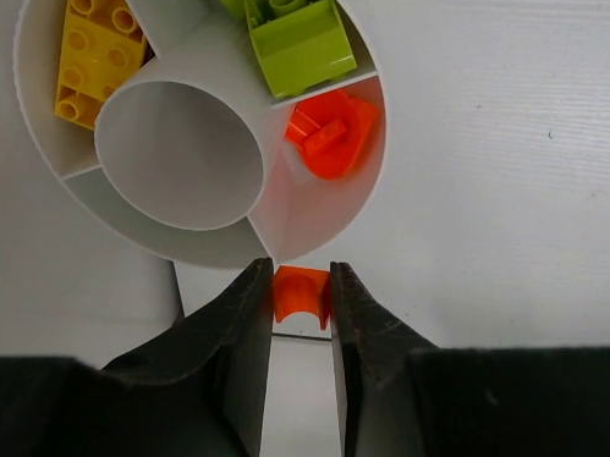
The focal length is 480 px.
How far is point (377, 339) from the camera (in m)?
0.084
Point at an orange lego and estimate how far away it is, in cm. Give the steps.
Location: (104, 44)
Edge pixels: (61, 46), (144, 56)
Apparent size = sqrt((144 - 61)^2 + (56 - 46)^2) = 84 px
Real size ≈ 3.3 cm
Depth = focal length * real size / apparent size = 480 * 3.3 / 84 = 18.9 cm
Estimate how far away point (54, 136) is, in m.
0.204
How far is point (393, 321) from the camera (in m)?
0.093
